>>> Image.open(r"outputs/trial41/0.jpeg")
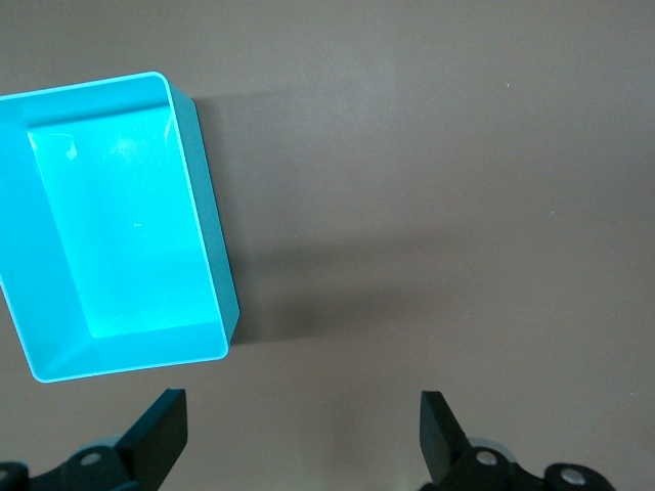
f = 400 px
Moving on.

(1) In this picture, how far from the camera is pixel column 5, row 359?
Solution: 57.9 cm
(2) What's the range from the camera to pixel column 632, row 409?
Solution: 59.2 cm
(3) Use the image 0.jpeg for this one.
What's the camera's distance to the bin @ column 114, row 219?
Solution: 52.8 cm
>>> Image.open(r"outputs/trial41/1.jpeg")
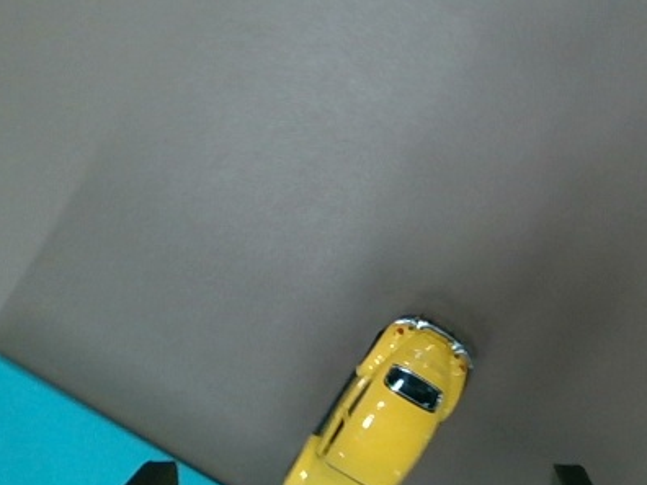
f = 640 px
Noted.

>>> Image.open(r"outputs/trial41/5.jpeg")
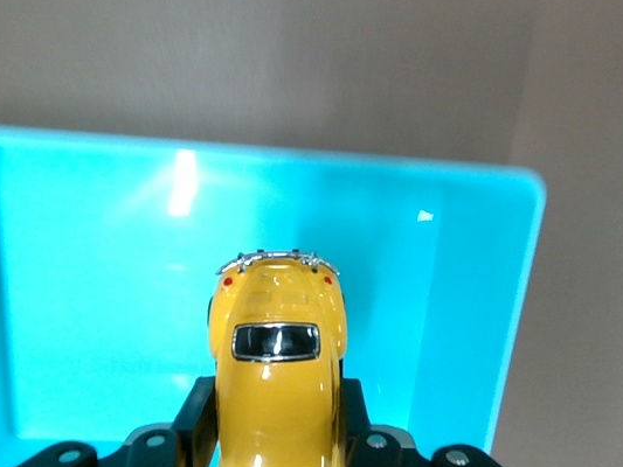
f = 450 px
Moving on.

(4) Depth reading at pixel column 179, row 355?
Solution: 31.8 cm
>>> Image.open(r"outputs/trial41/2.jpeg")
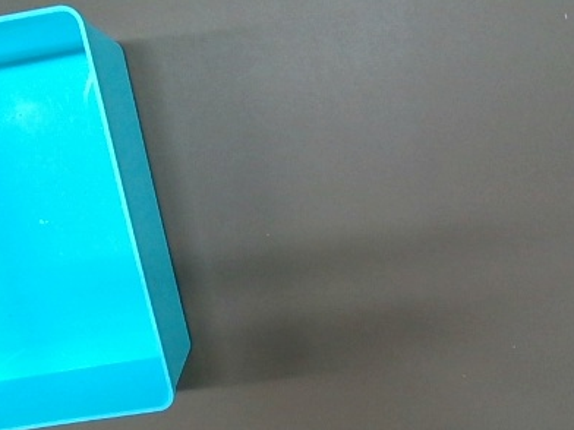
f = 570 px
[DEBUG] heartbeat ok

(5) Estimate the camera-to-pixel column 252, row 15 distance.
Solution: 50.8 cm
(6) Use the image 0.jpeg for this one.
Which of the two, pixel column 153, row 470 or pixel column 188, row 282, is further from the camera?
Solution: Pixel column 188, row 282
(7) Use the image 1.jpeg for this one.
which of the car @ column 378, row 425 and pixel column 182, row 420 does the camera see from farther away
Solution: Pixel column 182, row 420
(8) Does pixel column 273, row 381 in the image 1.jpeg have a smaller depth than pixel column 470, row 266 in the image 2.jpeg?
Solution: Yes
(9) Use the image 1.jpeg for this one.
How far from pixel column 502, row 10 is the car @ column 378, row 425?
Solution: 18.6 cm
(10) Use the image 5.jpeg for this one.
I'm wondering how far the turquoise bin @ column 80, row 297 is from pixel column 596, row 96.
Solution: 36.9 cm
